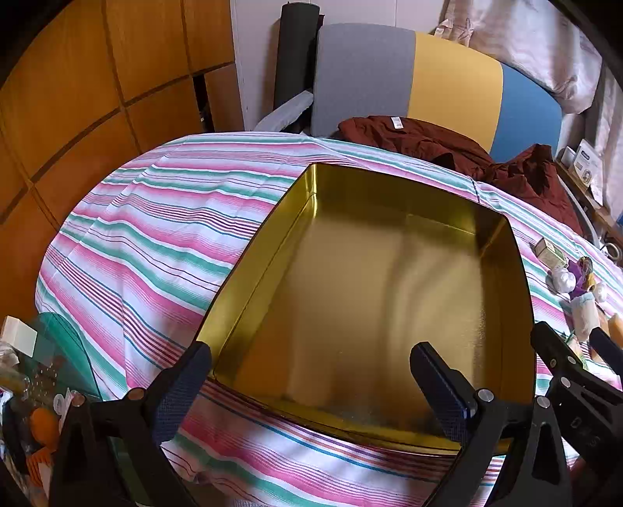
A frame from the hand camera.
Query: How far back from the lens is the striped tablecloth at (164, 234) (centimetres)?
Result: 29.1
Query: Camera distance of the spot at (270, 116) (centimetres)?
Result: 59.3
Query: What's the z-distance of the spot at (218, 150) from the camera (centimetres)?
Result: 43.2
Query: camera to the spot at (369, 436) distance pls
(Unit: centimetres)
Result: 15.2
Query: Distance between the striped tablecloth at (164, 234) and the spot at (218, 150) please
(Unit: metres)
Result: 0.248
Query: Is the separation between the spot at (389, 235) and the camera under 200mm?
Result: no
